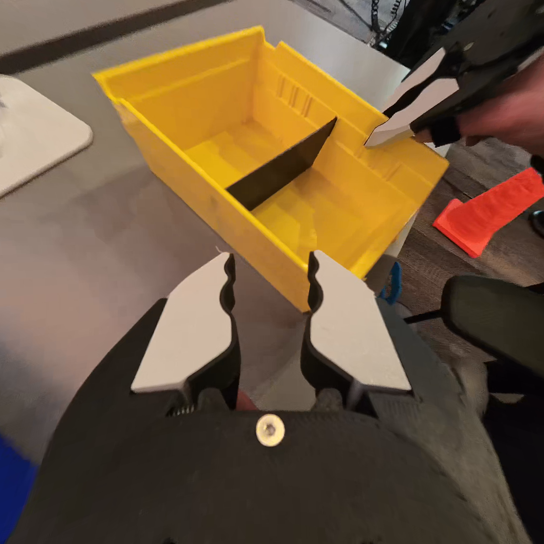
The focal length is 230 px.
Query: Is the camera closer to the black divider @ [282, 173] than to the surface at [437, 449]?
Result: no
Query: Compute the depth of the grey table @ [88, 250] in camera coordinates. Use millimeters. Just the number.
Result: 242
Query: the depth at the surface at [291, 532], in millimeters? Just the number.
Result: 37
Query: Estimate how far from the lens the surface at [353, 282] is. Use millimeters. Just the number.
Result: 100
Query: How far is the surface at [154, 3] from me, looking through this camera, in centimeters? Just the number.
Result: 44.5
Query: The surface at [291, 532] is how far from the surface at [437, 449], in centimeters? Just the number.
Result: 3.5
